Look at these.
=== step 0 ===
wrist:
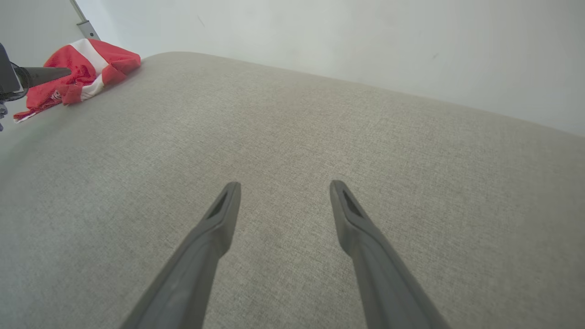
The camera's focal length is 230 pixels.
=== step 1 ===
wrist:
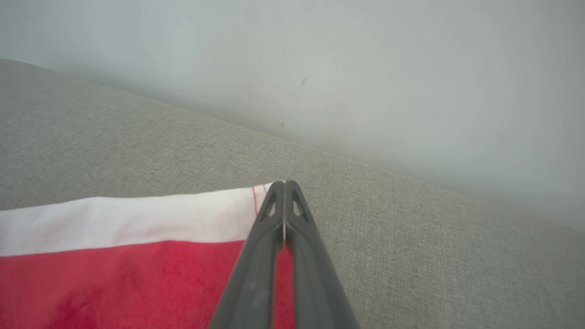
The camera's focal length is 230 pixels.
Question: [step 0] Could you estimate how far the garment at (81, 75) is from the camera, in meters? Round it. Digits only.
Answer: 0.36

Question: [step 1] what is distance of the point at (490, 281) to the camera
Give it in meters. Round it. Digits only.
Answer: 0.15

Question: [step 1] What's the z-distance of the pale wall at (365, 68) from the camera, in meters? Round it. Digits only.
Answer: 0.28

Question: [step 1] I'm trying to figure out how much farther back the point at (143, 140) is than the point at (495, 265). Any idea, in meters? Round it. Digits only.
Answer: 0.06

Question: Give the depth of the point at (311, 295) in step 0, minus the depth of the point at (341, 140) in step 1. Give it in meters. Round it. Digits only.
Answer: -0.23

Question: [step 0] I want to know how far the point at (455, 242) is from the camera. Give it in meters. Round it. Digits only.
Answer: 0.14

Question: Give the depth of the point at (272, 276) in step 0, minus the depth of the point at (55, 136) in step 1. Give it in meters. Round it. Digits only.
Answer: -0.08

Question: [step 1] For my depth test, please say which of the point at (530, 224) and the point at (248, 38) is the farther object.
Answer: point at (248, 38)

